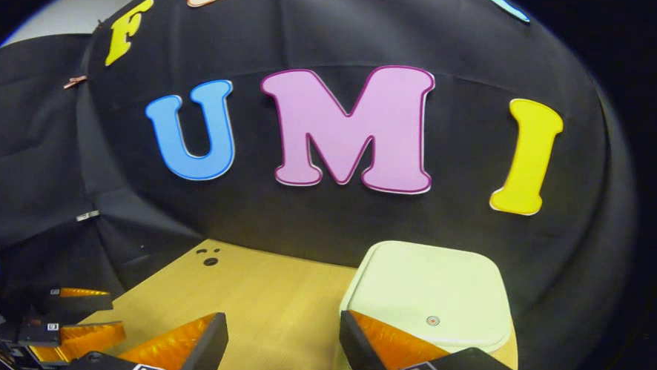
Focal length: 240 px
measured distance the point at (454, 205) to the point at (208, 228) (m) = 0.77
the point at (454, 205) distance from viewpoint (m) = 0.48
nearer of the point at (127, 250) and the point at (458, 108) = point at (458, 108)
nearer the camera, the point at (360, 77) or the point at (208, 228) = point at (360, 77)
